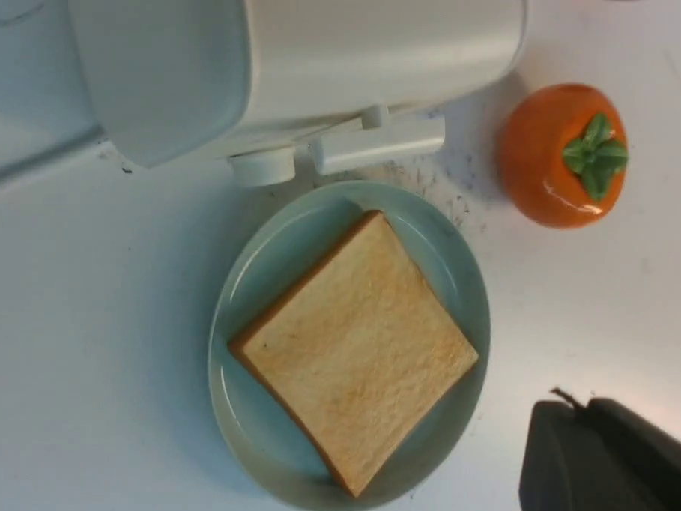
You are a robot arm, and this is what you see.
Which of the two, the mint-green plate located at (269,444) or the slice, is wider in reality?
mint-green plate
So if the mint-green plate located at (269,444) were to go to where the slice located at (356,349) is, what's that move in the camera's left/right, up/down and forward/back? Give it in cm.
right: 4.8, up: 5.4, back: 0.8
